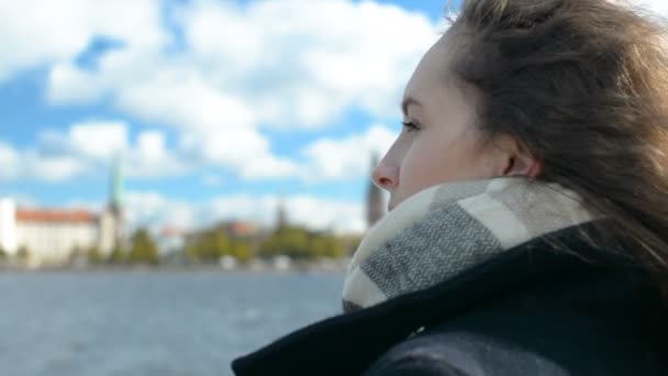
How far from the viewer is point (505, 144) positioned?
0.86 m

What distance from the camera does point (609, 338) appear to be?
806mm

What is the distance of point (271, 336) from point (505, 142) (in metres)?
17.7

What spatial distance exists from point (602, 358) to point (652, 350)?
0.34ft

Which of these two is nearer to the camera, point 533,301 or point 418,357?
point 418,357

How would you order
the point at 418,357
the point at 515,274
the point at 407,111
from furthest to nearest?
the point at 407,111, the point at 515,274, the point at 418,357

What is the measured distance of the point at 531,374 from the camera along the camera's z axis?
0.70 metres

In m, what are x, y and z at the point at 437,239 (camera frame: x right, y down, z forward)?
(0.09, 0.04, 0.77)

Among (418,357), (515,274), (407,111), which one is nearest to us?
(418,357)

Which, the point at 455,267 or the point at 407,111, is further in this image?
the point at 407,111

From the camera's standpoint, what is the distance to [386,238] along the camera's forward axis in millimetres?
809

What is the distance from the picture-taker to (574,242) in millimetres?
766

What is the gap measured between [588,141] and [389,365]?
1.02ft

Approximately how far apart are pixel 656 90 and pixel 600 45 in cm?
8

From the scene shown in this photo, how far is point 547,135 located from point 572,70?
67 mm

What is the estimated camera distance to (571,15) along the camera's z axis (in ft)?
2.86

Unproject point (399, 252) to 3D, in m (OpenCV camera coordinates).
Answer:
(0.06, 0.06, 0.79)

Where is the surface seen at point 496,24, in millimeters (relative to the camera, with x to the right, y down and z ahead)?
(164, -165, 914)

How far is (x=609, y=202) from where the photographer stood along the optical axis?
807 mm

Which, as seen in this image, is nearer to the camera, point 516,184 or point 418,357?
point 418,357

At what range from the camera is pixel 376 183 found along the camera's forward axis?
103 centimetres

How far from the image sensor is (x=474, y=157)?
0.88 m

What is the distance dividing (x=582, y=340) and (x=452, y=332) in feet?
0.46
